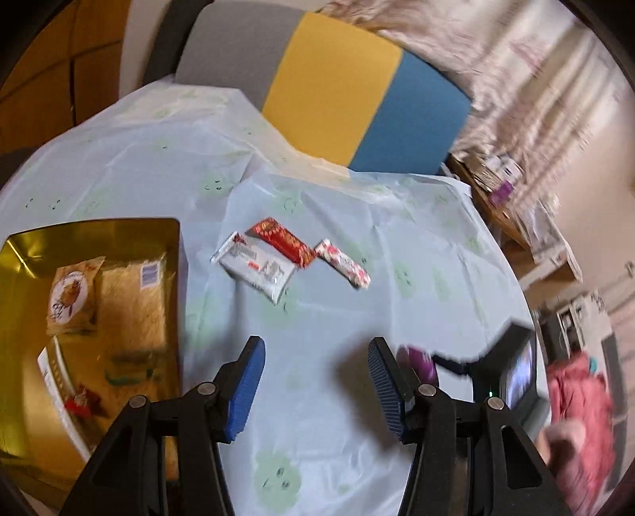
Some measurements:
The z-distance from the camera to the open gold box at (147, 241) is 221 millimetres.
The z-distance from the camera to the silver-white packet at (255, 266) is 268 millimetres.
The z-distance from the camera to the pink floral packet at (345, 264) is 322 millimetres.
The z-distance from the camera to the red packet at (283, 240) is 295 millimetres.
